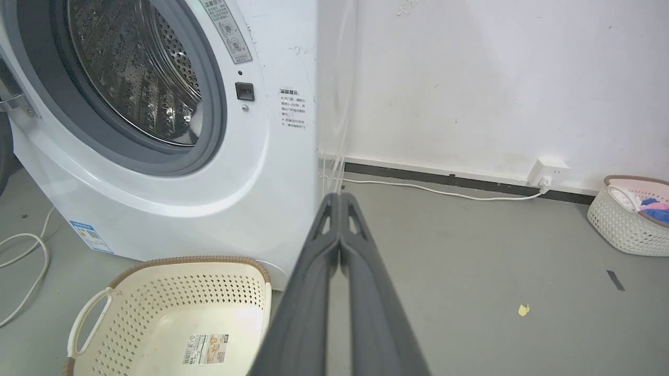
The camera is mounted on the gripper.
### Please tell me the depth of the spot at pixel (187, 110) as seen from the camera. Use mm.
639 millimeters

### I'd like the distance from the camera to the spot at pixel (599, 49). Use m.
0.63 meters

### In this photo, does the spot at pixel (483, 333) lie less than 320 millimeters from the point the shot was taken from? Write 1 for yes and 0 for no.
0

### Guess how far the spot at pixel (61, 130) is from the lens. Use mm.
429 millimeters

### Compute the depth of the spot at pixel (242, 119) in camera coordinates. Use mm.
348 millimeters

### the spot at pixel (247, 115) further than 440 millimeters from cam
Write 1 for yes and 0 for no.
0

